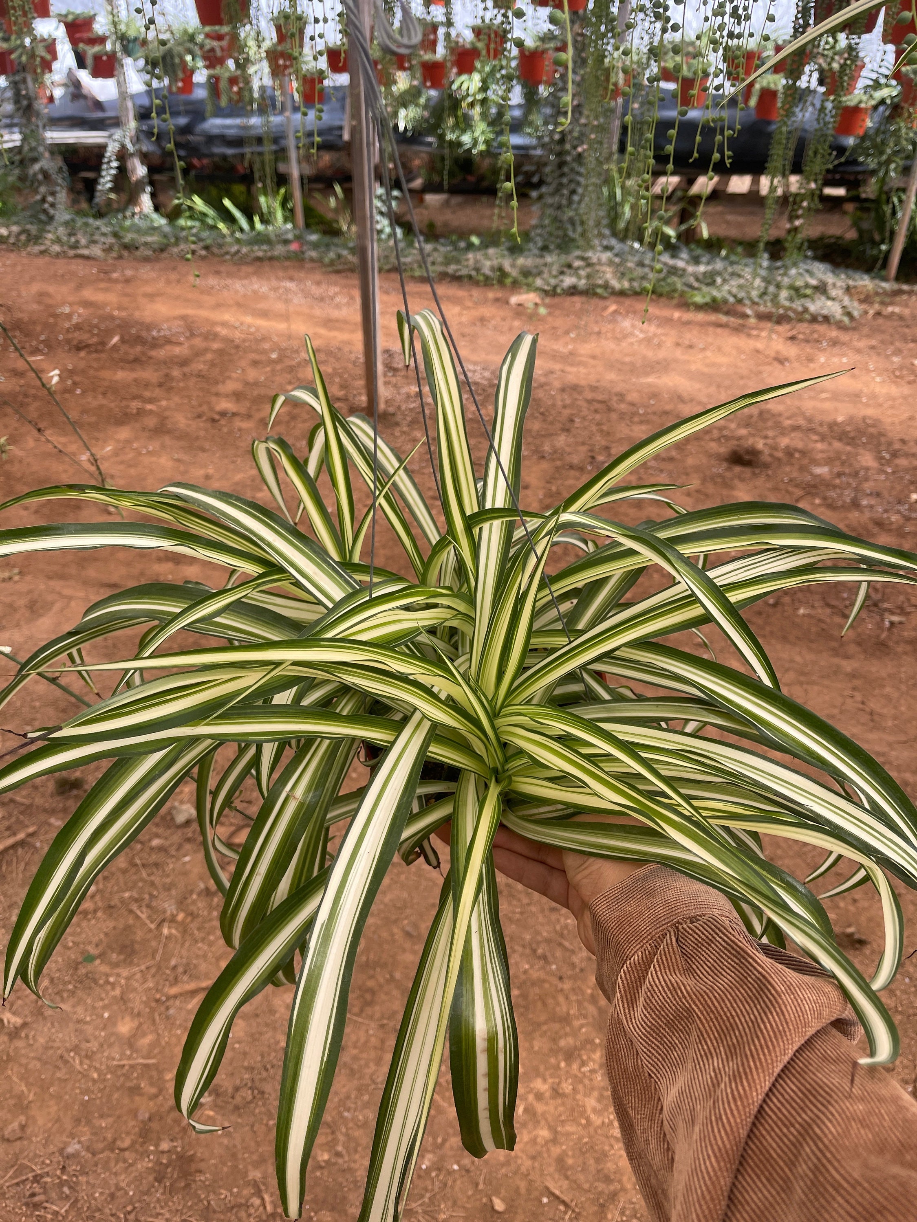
depth at the spot at pixel [328, 1003]	687 mm
nearer item, the spot at pixel [459, 480] vs the shirt cuff	the shirt cuff
the spot at pixel [367, 612] z distance from camera	805 mm
distance from camera to the spot at pixel [795, 1019]	651 mm
